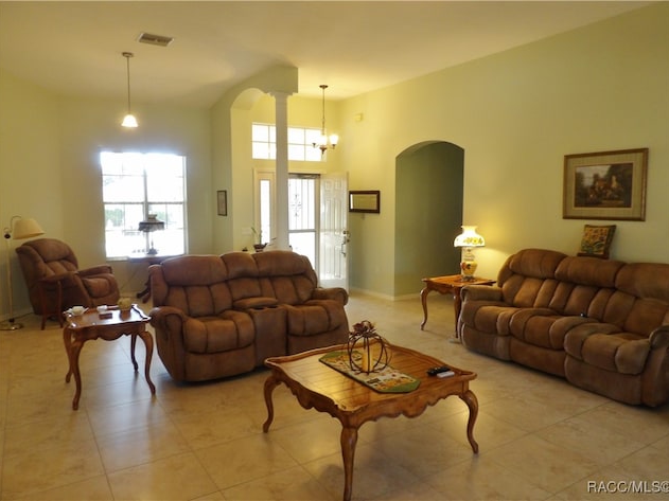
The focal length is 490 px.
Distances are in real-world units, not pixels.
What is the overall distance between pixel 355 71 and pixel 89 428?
503 cm

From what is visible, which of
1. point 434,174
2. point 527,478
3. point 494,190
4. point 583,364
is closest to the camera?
point 527,478

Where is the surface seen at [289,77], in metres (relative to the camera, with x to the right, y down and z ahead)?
(-0.55, -2.12, 6.05)

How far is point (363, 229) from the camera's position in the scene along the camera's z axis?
8.05 meters

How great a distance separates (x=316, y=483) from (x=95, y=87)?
634 cm

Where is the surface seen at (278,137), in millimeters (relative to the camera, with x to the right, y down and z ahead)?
(-694, -1402, 6102)

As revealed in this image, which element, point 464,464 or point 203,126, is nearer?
point 464,464

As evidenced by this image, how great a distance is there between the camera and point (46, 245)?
6.33 meters

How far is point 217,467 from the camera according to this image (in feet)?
9.29

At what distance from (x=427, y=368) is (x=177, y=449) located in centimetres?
163

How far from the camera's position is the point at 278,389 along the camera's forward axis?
402 centimetres

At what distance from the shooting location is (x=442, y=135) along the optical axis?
6.47m

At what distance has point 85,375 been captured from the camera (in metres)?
4.31

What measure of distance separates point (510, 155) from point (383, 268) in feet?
9.01

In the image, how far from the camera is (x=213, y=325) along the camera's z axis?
4.12 metres

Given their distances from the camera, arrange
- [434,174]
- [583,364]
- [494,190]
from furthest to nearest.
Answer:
[434,174] > [494,190] > [583,364]

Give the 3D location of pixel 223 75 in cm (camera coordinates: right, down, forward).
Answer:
(-145, -228, 645)

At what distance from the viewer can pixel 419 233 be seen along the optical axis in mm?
7612

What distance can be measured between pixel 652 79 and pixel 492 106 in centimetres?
175

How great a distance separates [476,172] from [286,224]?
243cm

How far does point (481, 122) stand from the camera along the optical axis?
592cm

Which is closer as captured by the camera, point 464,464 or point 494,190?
point 464,464

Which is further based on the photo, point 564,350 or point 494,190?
point 494,190
